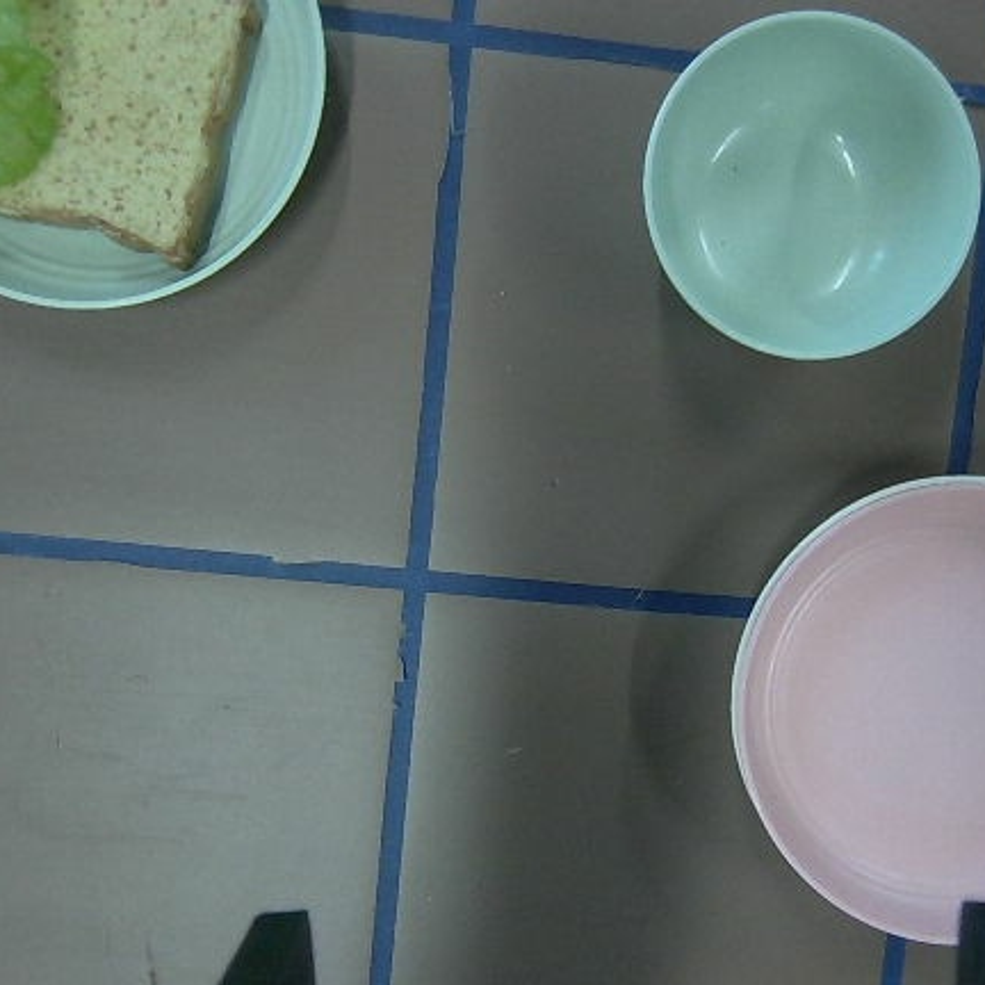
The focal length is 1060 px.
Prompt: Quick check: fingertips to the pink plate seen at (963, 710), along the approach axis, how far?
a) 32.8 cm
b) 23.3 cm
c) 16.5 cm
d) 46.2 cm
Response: a

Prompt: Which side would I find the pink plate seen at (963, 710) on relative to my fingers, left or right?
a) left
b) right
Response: b

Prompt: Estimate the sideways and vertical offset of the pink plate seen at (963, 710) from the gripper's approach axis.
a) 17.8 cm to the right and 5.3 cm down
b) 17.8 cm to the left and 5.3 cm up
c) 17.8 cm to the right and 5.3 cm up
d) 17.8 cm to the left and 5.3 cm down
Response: a

